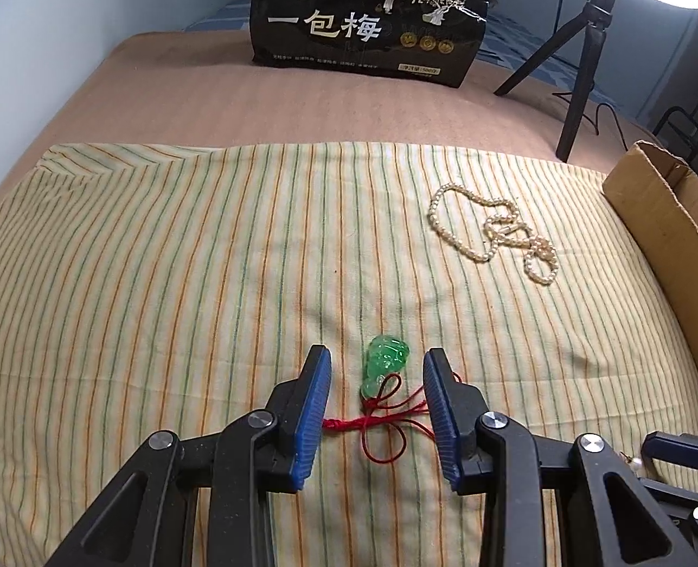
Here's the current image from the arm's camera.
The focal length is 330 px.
What is the depth separation between pixel (356, 33) and pixel (402, 75), the farther of the two? Use a full sentence. In this image, pixel (402, 75) is behind pixel (356, 33) by roughly 1.6 inches.
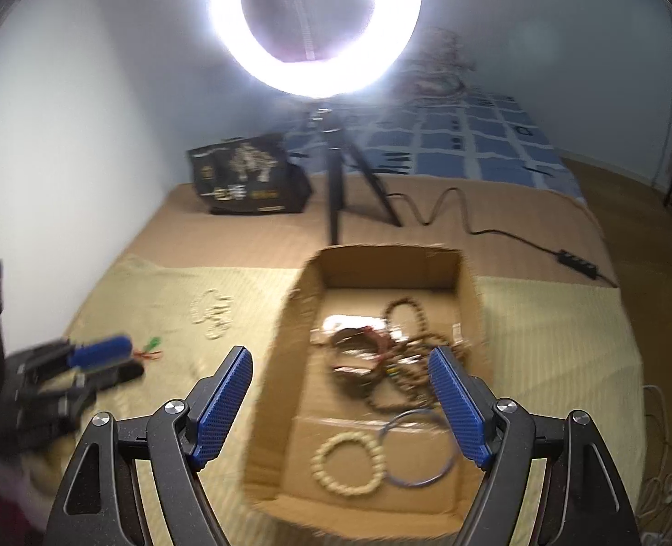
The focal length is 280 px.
What is the depth separation between pixel (146, 426) and pixel (221, 78), the farther of the two? Use a full sentence. In this image, pixel (221, 78) is behind pixel (146, 426) by roughly 25.4 inches.
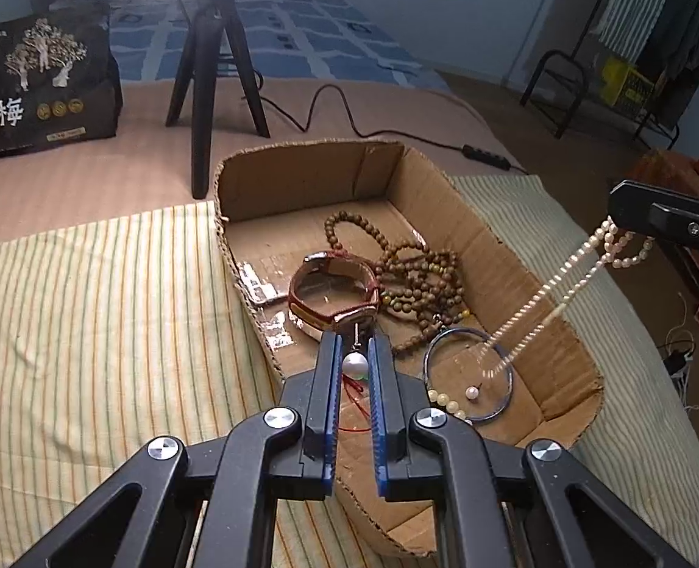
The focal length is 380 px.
What is the depth separation between pixel (269, 478) and pixel (275, 237), the farther of the two? Use a full sentence. In this image, pixel (275, 237) is behind pixel (269, 478) by roughly 8.3 inches.
